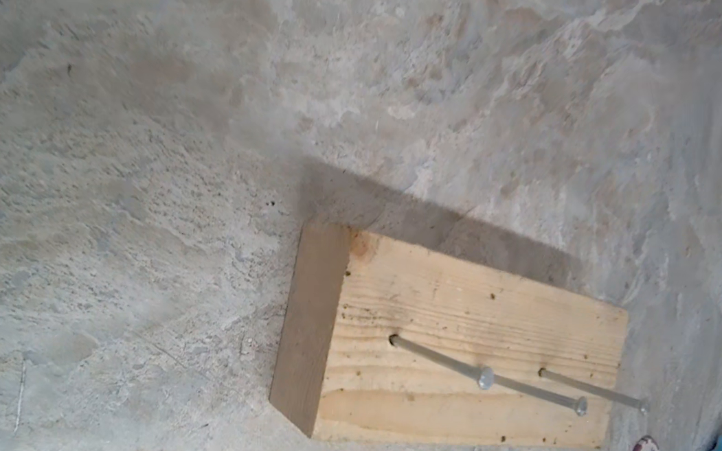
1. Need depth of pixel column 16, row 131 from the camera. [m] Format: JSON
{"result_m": 0.140}
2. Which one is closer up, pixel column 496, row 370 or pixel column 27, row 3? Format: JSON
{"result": "pixel column 27, row 3"}
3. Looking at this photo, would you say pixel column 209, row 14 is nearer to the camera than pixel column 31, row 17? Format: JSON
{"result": false}
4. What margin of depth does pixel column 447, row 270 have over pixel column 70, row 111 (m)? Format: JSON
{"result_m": 0.055}
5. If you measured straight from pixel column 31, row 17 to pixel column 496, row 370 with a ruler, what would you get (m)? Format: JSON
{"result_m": 0.230}
